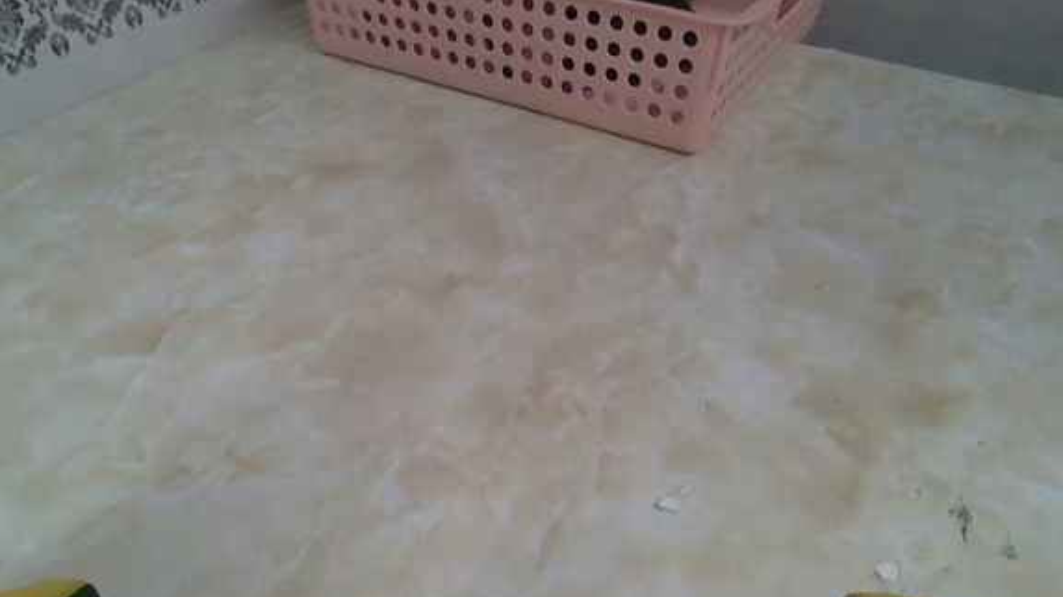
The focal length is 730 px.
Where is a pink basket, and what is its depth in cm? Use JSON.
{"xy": [655, 75], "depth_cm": 41.4}
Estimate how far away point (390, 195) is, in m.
0.417
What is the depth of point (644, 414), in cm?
29.3
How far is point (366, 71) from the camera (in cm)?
53.9
